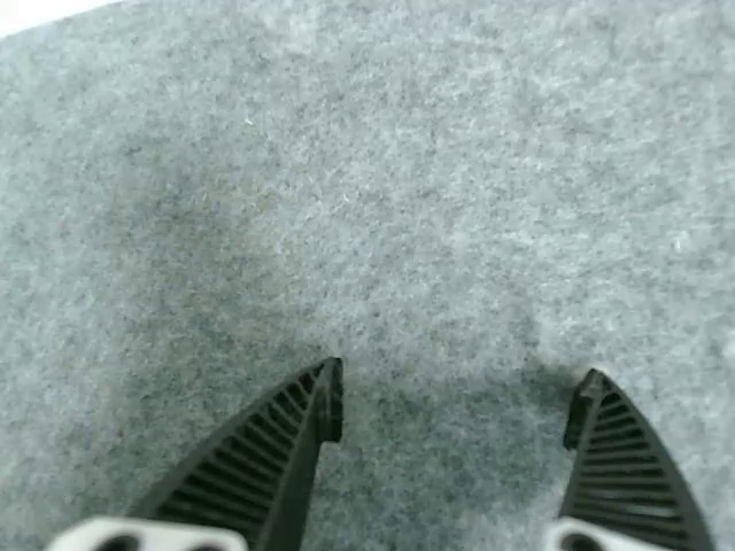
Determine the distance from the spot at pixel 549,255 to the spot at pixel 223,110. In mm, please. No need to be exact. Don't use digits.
One hundred eleven millimetres
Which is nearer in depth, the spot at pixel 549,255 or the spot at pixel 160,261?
The spot at pixel 549,255
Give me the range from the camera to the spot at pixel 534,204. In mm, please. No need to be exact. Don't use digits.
One hundred thirty-six millimetres
